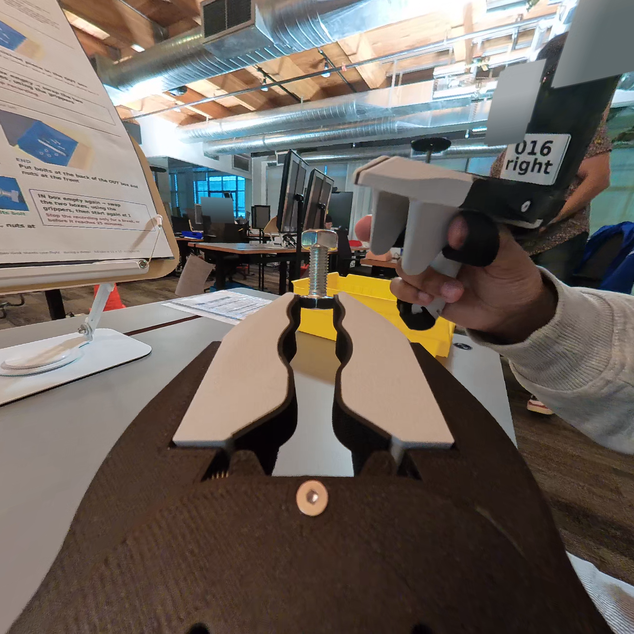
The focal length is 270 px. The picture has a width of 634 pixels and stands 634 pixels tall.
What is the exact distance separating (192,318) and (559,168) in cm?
60.1

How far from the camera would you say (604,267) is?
5.016 feet

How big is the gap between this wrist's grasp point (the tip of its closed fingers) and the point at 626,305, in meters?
0.269

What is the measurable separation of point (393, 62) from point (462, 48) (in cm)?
104.0

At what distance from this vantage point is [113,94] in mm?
3896

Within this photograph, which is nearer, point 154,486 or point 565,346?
point 154,486

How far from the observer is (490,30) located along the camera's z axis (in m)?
2.787

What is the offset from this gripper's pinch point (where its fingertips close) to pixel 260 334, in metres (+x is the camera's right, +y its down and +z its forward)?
(-0.020, 0.016, -0.046)

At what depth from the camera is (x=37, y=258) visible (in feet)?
0.914

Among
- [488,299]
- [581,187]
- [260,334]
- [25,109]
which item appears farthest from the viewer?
[581,187]

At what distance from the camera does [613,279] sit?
1479mm

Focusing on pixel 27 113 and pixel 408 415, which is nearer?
pixel 408 415

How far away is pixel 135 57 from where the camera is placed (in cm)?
326.8

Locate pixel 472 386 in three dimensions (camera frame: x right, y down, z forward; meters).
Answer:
(0.228, 0.102, 0.391)

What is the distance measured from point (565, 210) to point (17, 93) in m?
1.791

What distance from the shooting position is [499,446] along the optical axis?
0.062 meters

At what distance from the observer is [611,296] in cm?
22.8

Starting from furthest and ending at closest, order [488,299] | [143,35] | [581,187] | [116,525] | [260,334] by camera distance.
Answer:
[143,35] > [581,187] > [488,299] > [260,334] > [116,525]

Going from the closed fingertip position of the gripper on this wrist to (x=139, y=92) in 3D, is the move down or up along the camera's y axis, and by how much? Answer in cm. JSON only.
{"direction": "up", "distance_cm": 316.0}

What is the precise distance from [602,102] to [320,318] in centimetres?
41.0

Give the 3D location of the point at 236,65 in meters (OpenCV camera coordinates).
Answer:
(-0.874, -2.732, 2.890)

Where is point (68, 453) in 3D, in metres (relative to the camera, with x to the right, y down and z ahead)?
(-0.216, 0.119, 0.232)

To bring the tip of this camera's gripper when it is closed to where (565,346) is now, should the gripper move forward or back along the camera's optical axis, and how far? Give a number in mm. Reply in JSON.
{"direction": "forward", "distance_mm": 71}

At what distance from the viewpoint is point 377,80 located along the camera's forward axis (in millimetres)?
4118

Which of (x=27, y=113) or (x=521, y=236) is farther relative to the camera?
(x=27, y=113)

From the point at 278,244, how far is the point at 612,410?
3413 mm

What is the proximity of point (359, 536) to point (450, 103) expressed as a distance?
529.5 cm
